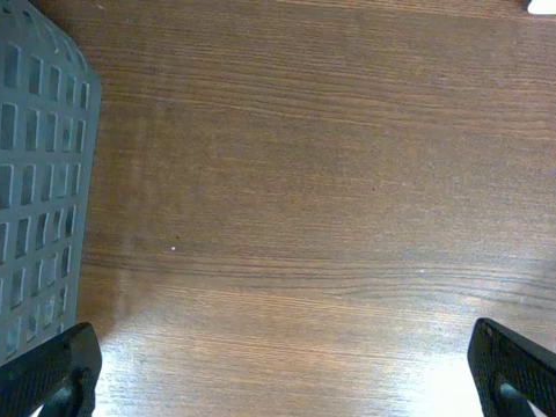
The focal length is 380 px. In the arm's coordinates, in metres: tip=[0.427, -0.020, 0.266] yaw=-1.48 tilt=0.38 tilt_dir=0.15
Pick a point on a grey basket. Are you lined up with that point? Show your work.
Grey basket: pixel (9, 86)
Spot straight below the gripper: (293, 221)
Error right in the image ≈ -0.170 m
Error up in the image ≈ 0.096 m
Image right, in the arm's axes = (cos(yaw), sin(yaw)) = (cos(-1.48), sin(-1.48)) = (0.091, -0.996)
Image up, in the arm's axes = (-sin(yaw), cos(yaw)) = (0.996, 0.091)
Move = error right · image right + error up · image up = -0.170 · (0.091, -0.996) + 0.096 · (0.996, 0.091) = (0.080, 0.178) m
Goal = tip + move = (0.427, -0.020) + (0.080, 0.178) = (0.507, 0.158) m
Distance to move = √(0.080² + 0.178²) = 0.195 m
Lined up (within 0.02 m)? 0.195 ≥ 0.02, so no
